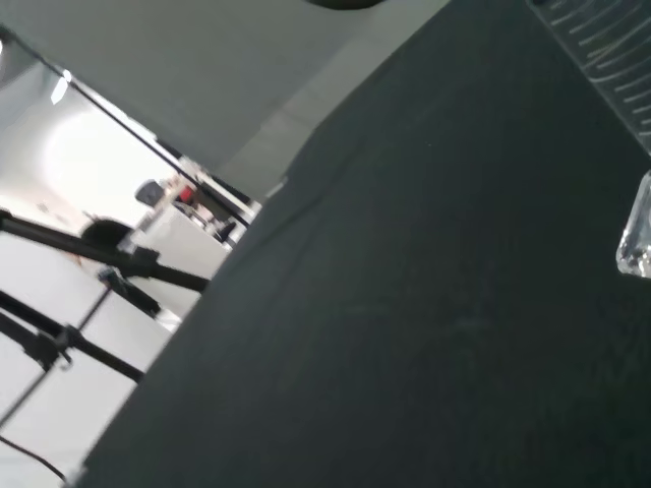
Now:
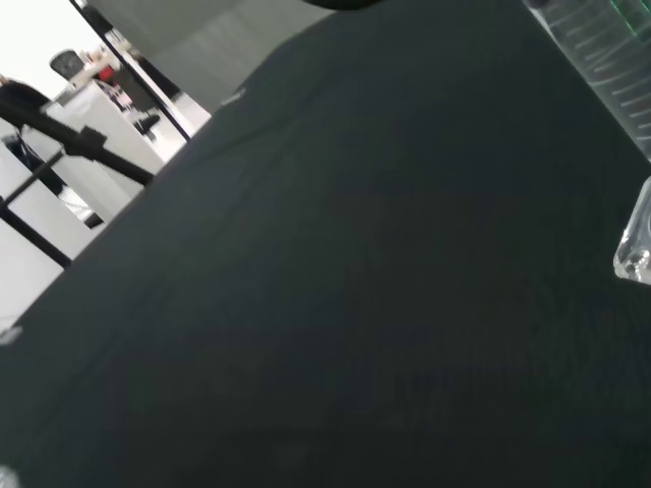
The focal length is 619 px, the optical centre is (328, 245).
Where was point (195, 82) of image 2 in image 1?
[256, 182]
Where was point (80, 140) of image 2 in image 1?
[133, 261]
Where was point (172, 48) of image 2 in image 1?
[232, 157]
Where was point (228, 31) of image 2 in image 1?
[279, 129]
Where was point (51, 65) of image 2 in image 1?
[136, 197]
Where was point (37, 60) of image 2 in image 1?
[123, 196]
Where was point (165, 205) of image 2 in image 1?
[216, 309]
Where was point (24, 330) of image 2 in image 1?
[91, 468]
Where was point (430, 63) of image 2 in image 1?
[456, 101]
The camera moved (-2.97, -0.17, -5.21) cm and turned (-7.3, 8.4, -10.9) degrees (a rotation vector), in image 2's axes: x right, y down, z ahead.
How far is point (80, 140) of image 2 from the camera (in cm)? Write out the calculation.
In image 1: (133, 261)
Lens distortion: small
Corrected for the turn = (133, 261) rotated by (7.3, -8.4, 10.9) degrees = (34, 132)
Shift in x = 34 − 80 = -46 px
Pixels from centre = 34 − 328 = -294 px
Depth = (focal length × move right − pixels from centre × move ahead) / shift = (619 × (-2.97) − (-294) × (-5.21)) / (-46) = (-1838.43 − 1531.74) / (-46) = -3370.17 / (-46) = 73.3 cm
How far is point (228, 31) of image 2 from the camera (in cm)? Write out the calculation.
In image 1: (279, 129)
Lens distortion: small
Corrected for the turn = (279, 129) rotated by (7.3, -8.4, 10.9) degrees = (215, 25)
Shift in x = 215 − 228 = -13 px
Pixels from centre = 215 − 328 = -113 px
Depth = (focal length × move right − pixels from centre × move ahead) / shift = (619 × (-2.97) − (-113) × (-5.21)) / (-13) = (-1838.43 − 588.73) / (-13) = -2427.16 / (-13) = 186.7 cm
